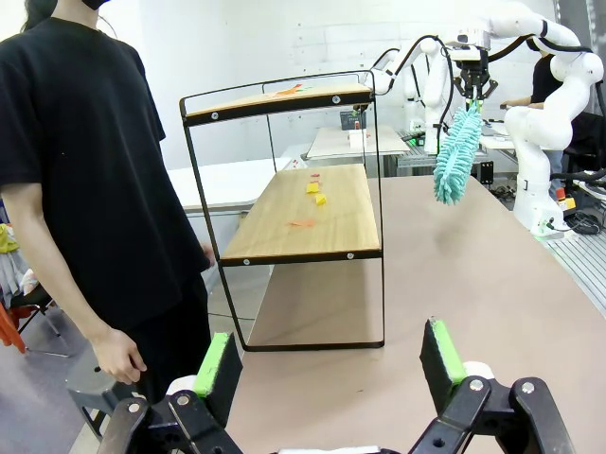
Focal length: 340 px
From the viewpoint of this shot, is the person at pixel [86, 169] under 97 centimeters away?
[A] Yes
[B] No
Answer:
A
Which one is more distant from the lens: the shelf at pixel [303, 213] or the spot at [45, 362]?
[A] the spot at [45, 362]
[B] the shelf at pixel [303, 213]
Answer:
A
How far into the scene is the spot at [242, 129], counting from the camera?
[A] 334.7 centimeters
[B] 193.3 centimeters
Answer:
A
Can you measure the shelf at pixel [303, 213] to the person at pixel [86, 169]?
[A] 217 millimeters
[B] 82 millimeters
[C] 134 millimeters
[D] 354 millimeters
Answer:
D
